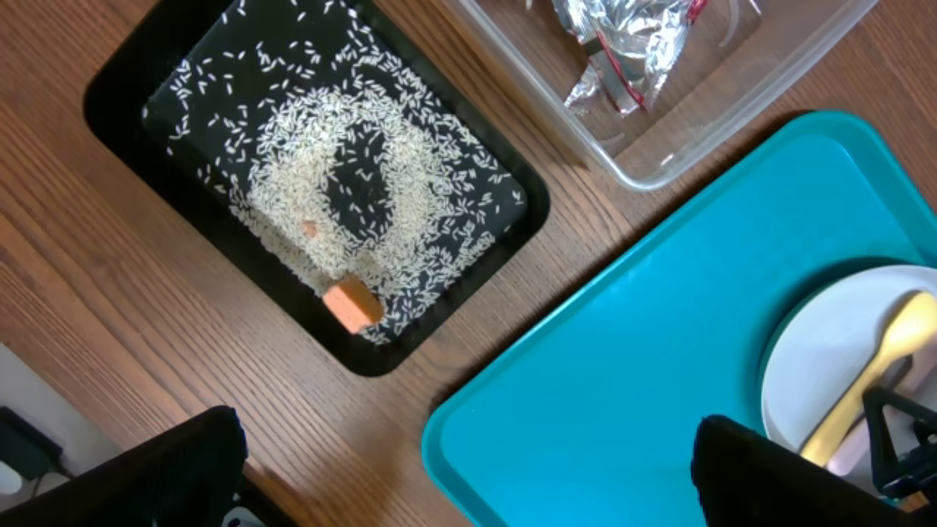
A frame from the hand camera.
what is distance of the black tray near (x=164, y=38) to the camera 30.9 cm
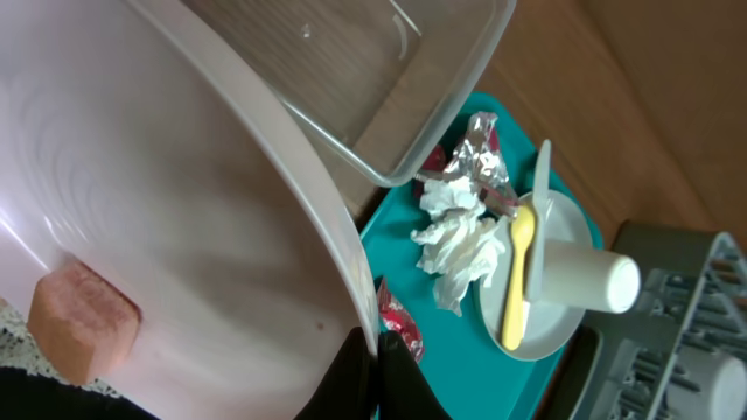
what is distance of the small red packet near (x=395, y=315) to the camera 33.4 cm
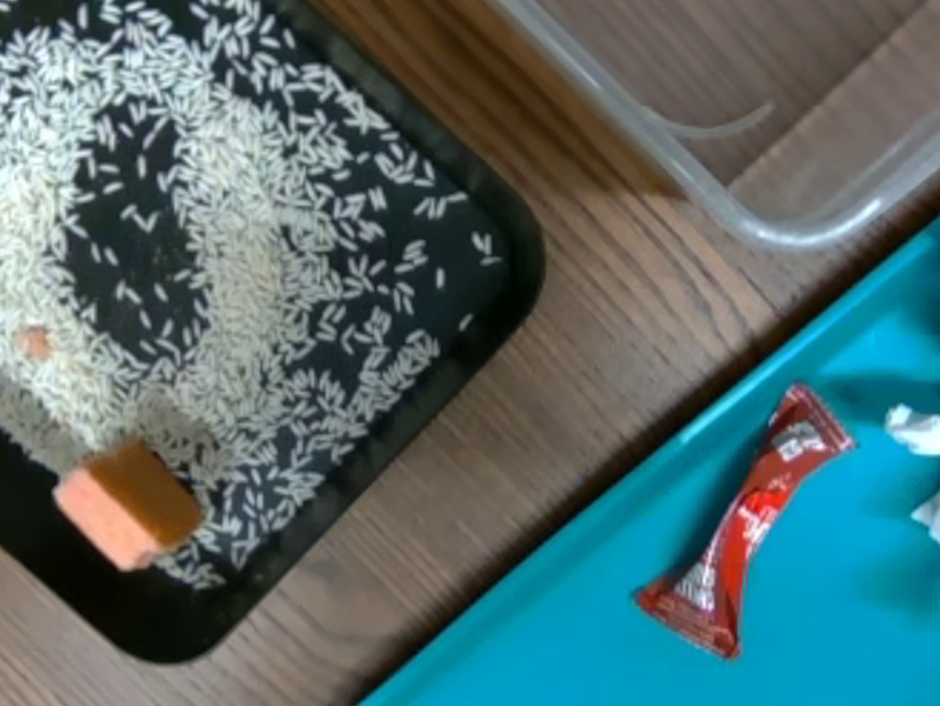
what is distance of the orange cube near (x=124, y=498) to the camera 28.8 cm
